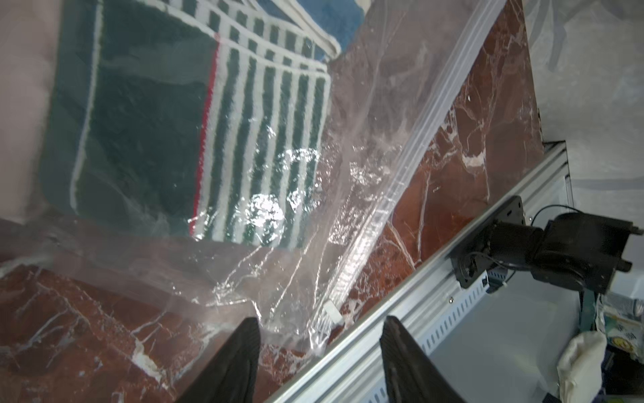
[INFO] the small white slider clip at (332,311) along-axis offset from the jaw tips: 5.1 inches.
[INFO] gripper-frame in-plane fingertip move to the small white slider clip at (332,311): Right: 0.6 inches, down: 6.1 inches.
